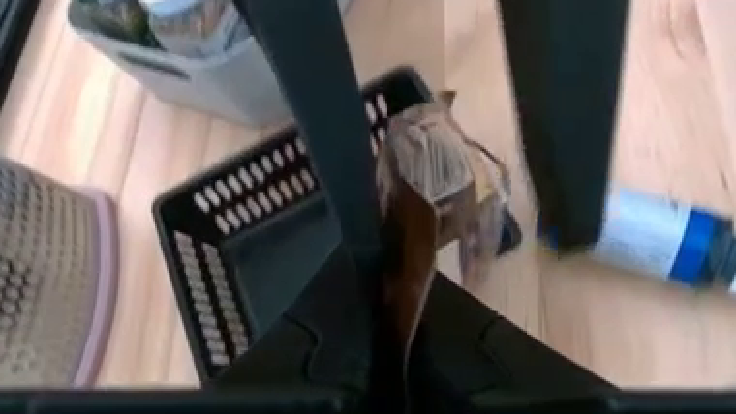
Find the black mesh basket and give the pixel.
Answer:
(243, 227)

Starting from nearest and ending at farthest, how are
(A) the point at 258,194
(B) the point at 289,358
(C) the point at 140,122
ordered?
(B) the point at 289,358 < (A) the point at 258,194 < (C) the point at 140,122

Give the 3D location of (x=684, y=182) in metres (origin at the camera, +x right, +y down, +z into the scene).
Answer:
(0.155, -0.013, 0.322)

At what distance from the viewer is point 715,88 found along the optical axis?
33.7 cm

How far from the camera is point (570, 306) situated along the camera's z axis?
1.019 ft

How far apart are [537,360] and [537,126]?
0.030 meters

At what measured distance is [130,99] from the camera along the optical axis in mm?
430

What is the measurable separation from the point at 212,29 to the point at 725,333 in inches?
11.27

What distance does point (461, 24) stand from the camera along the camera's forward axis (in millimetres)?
391

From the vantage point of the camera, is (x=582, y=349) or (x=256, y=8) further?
(x=582, y=349)

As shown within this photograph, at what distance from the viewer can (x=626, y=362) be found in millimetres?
296

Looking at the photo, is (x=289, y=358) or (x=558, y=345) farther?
(x=558, y=345)

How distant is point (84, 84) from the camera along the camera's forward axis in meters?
0.447

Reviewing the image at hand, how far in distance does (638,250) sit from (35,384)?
30.8 cm

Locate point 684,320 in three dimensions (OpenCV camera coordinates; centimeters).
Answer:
(14.1, 5.0, 29.8)

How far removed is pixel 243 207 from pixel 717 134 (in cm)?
25.0

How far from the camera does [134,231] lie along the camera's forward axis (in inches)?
15.21

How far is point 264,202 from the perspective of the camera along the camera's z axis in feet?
1.158
